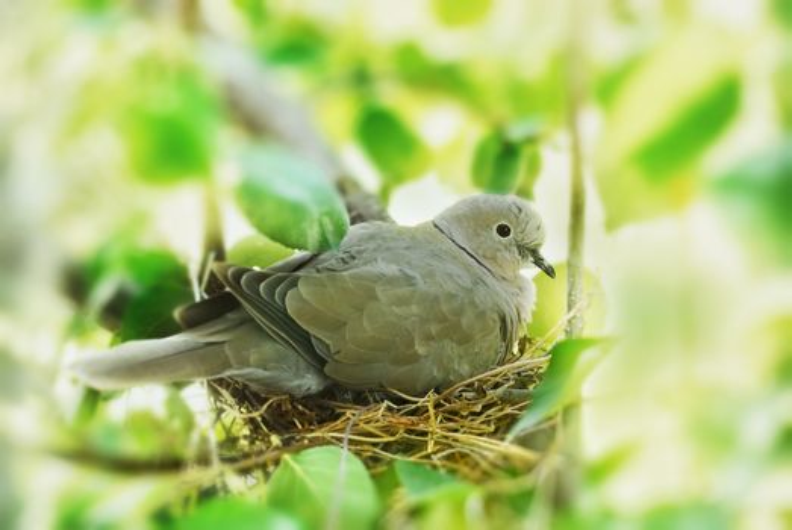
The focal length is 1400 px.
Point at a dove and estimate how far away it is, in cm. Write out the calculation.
Pixel: (356, 312)
Edge pixels: (79, 376), (551, 267)
Size in pixels = sqrt((551 - 79)^2 + (376 - 267)^2) = 484 px
Real size: about 28.0 cm
Depth = focal length * real size / size in pixels = 1400 * 28.0 / 484 = 81.0 cm
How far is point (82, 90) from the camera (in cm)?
52.5
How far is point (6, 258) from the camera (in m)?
0.559
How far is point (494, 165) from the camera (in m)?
0.776
